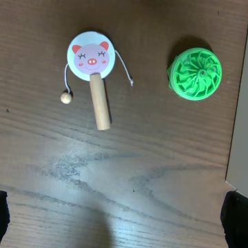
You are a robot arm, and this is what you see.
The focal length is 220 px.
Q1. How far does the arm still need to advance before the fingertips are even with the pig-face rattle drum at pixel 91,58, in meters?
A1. Around 0.166 meters to go.

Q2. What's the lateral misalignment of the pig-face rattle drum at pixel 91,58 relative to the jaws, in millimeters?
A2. Close to 21 millimeters left.

